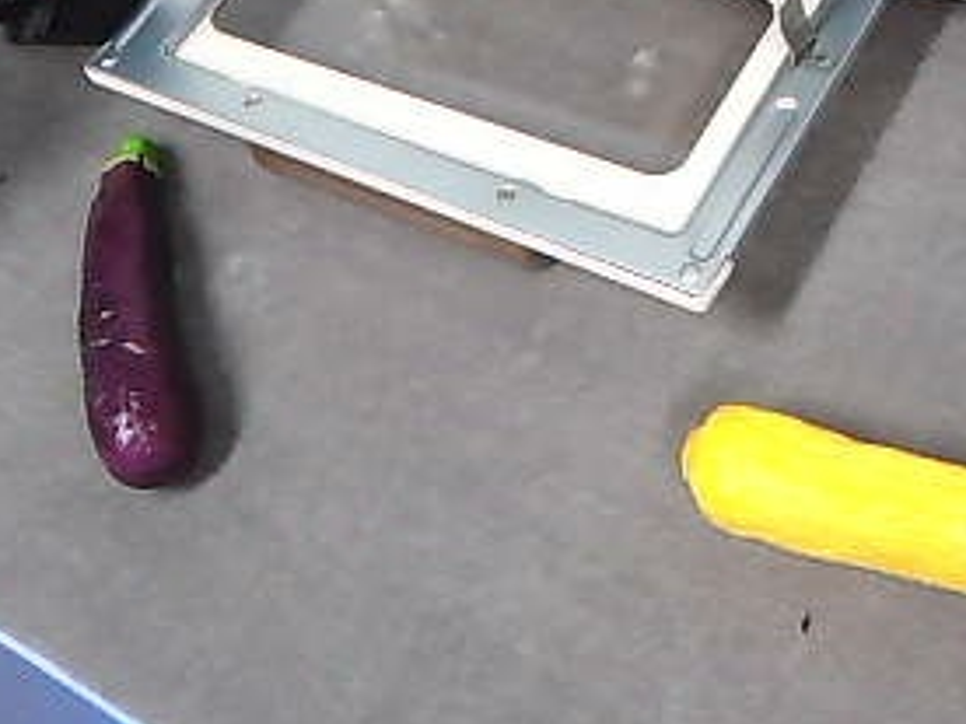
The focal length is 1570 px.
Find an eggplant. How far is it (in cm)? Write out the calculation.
Position in the image: (141, 403)
Edges: (83, 320), (173, 308)
Size in the image = √((173 − 83)² + (320 − 308)²) = 91 px
Real size ≈ 3.3 cm
Distance from the camera = focal length × real size / size in the image = 1570 × 3.3 / 91 = 56.9 cm
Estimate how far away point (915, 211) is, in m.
0.551
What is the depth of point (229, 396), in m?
0.586
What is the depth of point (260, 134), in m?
0.601
